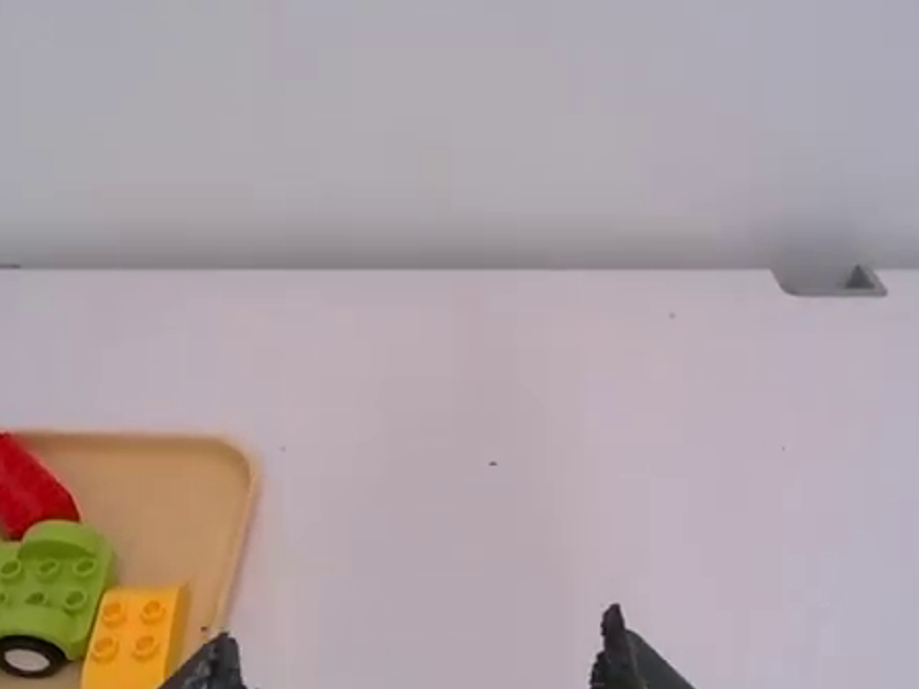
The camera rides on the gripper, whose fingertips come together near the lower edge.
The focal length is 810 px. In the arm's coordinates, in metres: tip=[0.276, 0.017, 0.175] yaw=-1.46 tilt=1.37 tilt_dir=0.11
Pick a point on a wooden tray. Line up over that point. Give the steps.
Wooden tray: at (195, 501)
Spot straight below the gripper: below the picture
Offset right in the picture ≈ -0.107 m
Offset up in the picture ≈ 0.224 m
Picture right, in the arm's axes = (cos(yaw), sin(yaw)) = (cos(-1.46), sin(-1.46)) = (0.111, -0.994)
Picture up, in the arm's axes = (-sin(yaw), cos(yaw)) = (0.994, 0.111)
Move = offset right × picture right + offset up × picture up = -0.107 × (0.111, -0.994) + 0.224 × (0.994, 0.111) = (0.211, 0.131) m
Goal = tip + move = (0.276, 0.017) + (0.211, 0.131) = (0.487, 0.148) m
Distance to move = √(0.211² + 0.131²) = 0.248 m
Lined up before the move (within 0.02 m)? 0.248 ≥ 0.02, so no
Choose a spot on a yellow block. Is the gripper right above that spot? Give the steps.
Yellow block: at (135, 656)
Spot straight below the gripper: below the picture
Offset right in the picture ≈ -0.109 m
Offset up in the picture ≈ 0.128 m
Picture right, in the arm's axes = (cos(yaw), sin(yaw)) = (cos(-1.46), sin(-1.46)) = (0.111, -0.994)
Picture up, in the arm's axes = (-sin(yaw), cos(yaw)) = (0.994, 0.111)
Move = offset right × picture right + offset up × picture up = -0.109 × (0.111, -0.994) + 0.128 × (0.994, 0.111) = (0.115, 0.123) m
Goal = tip + move = (0.276, 0.017) + (0.115, 0.123) = (0.391, 0.140) m
Distance to move = √(0.115² + 0.123²) = 0.168 m
Lined up (within 0.02 m)? 0.168 ≥ 0.02, so no
